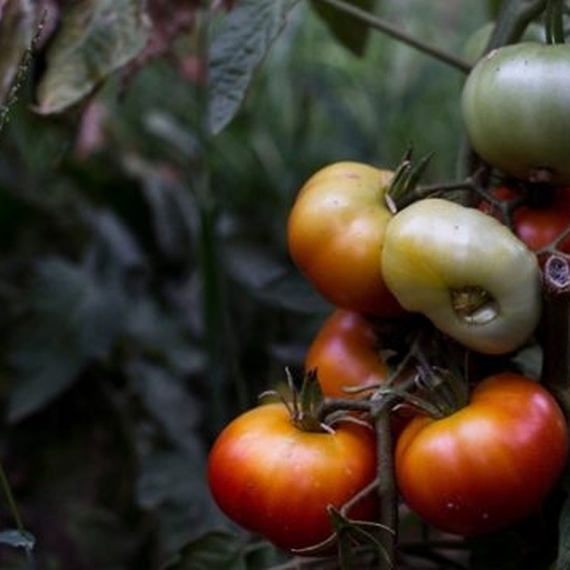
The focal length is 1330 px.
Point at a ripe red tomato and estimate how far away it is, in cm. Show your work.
Location: (484, 457)
Edges: (409, 503), (559, 409)
Size in pixels = √((559 - 409)² + (503 - 409)²) = 177 px
Actual size ≈ 6.5 cm
Depth = focal length × actual size / size in pixels = 1330 × 6.5 / 177 = 48.8 cm
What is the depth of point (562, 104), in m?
0.479
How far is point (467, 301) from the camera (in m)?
0.486
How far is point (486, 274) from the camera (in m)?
0.472
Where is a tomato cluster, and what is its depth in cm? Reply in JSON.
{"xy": [445, 288], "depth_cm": 48.0}
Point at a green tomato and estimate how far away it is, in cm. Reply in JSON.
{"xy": [554, 112], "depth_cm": 47.9}
